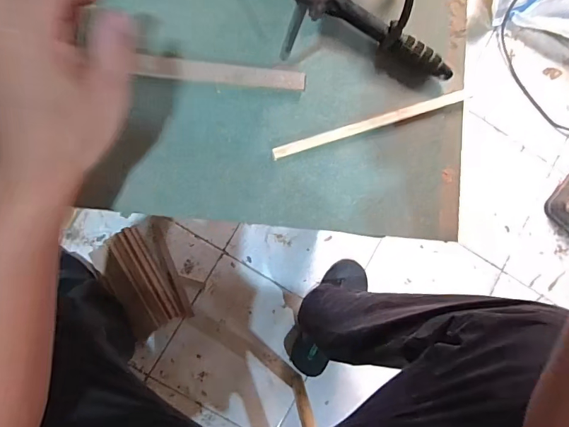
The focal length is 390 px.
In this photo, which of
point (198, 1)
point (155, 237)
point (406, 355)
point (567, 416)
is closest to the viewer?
point (567, 416)

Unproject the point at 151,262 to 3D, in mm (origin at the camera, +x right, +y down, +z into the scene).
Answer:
(-273, 101, 797)

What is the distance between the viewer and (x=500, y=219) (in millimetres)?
977

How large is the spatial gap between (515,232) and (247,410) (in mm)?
741

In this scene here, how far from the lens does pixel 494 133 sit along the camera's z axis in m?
1.007

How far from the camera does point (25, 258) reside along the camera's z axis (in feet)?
0.842

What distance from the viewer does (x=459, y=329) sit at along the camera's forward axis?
43.2cm

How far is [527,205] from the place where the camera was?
37.71 inches

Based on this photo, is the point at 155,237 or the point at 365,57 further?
the point at 155,237

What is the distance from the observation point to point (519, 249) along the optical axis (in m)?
0.964

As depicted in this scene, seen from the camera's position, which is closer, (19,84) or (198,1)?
(19,84)

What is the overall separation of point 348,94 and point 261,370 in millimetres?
662

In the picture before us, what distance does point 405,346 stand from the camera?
0.523 metres

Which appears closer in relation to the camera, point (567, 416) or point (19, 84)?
point (19, 84)

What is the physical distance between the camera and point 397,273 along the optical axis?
91.7 centimetres

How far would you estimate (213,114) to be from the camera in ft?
1.115

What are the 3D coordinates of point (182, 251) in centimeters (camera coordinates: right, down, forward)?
(-21.9, 8.0, 83.0)

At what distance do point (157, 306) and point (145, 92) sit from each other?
0.562 meters

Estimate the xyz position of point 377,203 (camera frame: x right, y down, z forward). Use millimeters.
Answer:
(83, -9, 359)

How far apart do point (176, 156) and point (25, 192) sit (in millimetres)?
118

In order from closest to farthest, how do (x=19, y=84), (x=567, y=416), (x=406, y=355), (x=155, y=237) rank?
(x=19, y=84) < (x=567, y=416) < (x=406, y=355) < (x=155, y=237)

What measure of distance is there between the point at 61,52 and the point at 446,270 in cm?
90.5
